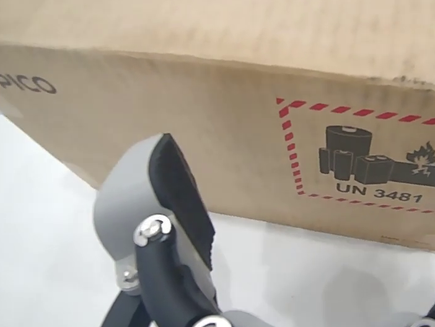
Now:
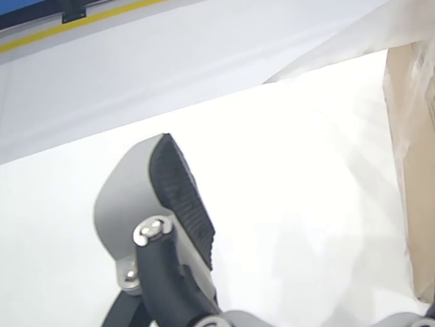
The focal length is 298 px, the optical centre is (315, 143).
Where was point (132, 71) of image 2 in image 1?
hidden
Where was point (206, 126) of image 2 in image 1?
out of view
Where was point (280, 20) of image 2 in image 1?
hidden
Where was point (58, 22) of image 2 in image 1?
out of view
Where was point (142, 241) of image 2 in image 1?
on the gripper
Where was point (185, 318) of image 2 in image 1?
on the gripper
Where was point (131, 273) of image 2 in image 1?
on the gripper
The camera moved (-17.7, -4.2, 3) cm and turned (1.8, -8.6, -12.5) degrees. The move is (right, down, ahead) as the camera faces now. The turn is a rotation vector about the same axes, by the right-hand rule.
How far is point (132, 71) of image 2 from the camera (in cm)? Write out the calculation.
In image 1: hidden, so can't triangulate
Estimated depth ~ 137.0 cm
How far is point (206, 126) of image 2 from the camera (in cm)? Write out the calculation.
In image 1: out of view, so can't triangulate
Estimated depth ~ 31.8 cm
